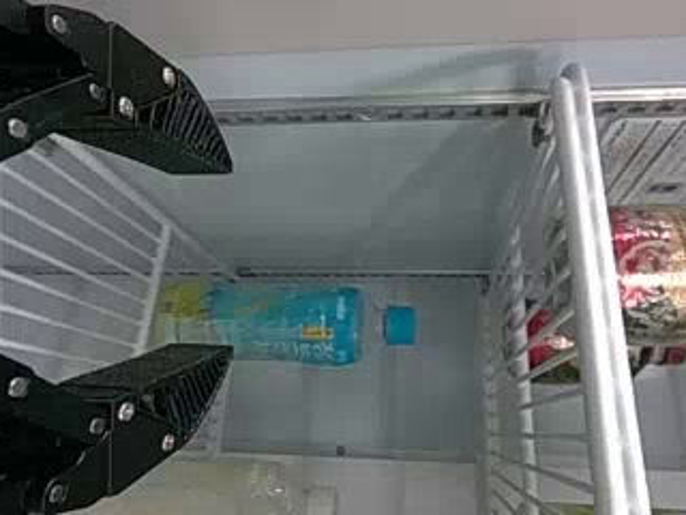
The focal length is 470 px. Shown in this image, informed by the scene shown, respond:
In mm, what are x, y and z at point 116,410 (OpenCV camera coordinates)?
(-58, 39, 125)

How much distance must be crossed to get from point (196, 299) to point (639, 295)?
0.31 meters

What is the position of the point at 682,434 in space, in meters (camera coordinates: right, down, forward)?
(0.345, 0.180, 0.439)

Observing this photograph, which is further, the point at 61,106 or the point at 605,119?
the point at 605,119

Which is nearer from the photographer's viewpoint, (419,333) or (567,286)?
(567,286)

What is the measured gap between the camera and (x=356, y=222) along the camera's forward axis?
39.3cm

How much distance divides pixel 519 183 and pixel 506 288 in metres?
0.09

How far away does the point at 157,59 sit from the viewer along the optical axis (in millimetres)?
146

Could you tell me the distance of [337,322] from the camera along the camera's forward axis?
0.35 metres

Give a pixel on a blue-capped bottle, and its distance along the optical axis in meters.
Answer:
(294, 327), 0.351 meters

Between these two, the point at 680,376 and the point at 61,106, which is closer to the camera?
the point at 61,106

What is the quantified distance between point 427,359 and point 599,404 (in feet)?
1.22

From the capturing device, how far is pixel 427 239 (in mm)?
420

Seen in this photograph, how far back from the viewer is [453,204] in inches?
13.82

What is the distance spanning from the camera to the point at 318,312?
0.35 metres

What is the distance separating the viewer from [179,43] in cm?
22.1

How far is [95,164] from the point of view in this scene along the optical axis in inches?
12.26

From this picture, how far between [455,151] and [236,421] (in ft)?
1.28
